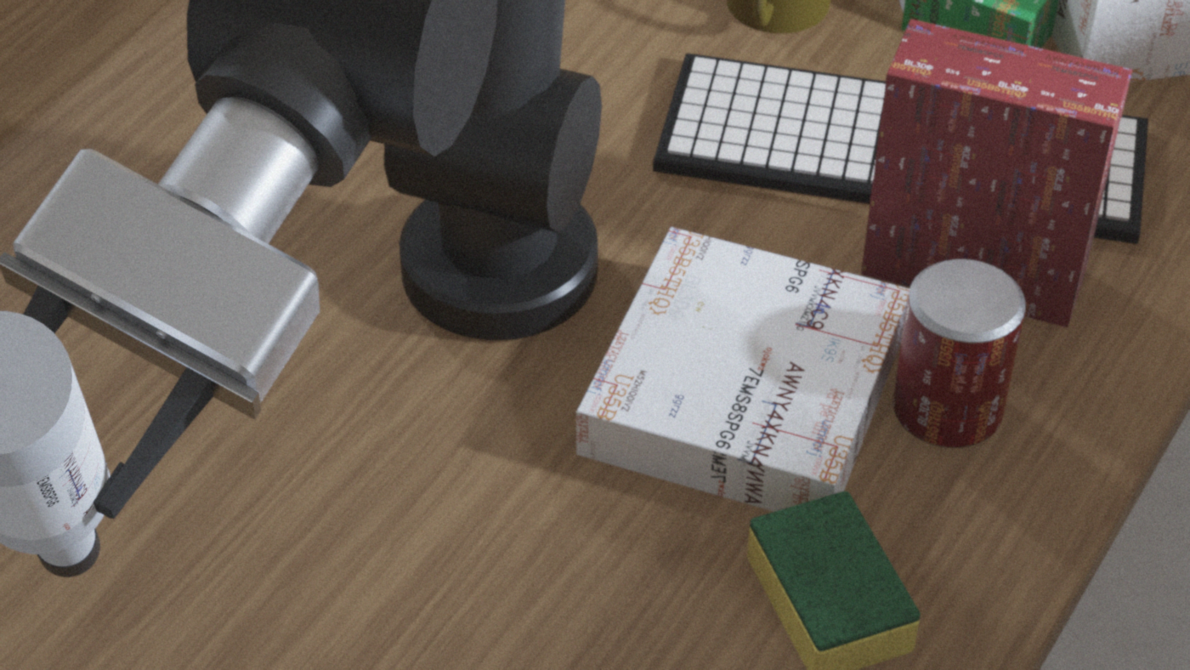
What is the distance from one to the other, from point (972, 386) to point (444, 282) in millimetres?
368

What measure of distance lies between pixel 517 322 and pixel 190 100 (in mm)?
365

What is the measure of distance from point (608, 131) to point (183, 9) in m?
0.37

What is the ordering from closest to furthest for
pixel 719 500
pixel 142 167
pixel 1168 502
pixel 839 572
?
pixel 839 572
pixel 719 500
pixel 142 167
pixel 1168 502

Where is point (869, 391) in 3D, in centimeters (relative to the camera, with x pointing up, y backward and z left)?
(-3.7, -143.9, -17.9)

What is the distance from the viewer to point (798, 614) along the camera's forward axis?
1.33 meters

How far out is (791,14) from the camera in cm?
175.1

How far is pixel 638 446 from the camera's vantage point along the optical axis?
1429 millimetres

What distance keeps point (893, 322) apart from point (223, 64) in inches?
23.95

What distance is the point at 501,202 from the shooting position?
4.753ft

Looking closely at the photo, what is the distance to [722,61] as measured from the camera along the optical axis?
171.4 centimetres

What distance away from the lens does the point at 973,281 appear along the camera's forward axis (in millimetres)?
1416

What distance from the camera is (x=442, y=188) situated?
1.46 metres

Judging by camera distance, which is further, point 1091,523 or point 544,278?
point 544,278

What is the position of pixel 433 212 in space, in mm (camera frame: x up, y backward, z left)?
(87, -1568, 114)

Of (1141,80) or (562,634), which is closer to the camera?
(562,634)

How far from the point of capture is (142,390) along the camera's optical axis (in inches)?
58.93
